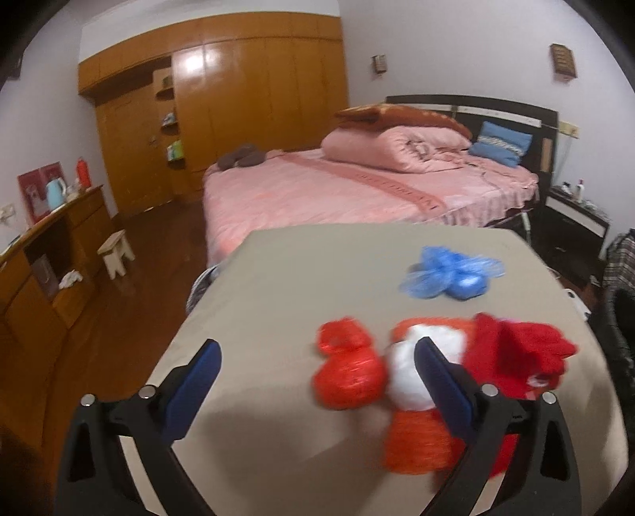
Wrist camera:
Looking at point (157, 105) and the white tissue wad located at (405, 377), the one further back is point (157, 105).
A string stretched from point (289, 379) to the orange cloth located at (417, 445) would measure twelve centimetres.
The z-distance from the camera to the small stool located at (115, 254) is one hundred thirty-two centimetres.
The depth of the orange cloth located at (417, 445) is thirteen centimetres.
